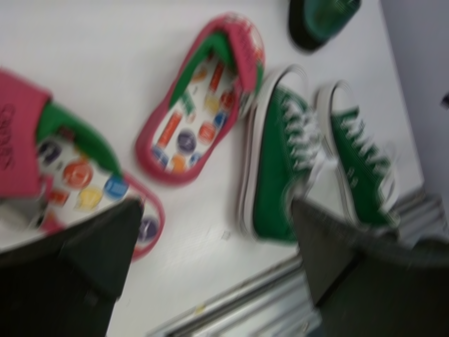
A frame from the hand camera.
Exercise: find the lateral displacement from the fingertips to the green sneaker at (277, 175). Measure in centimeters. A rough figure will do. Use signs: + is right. 7
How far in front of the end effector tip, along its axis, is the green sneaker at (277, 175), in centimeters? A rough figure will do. 14
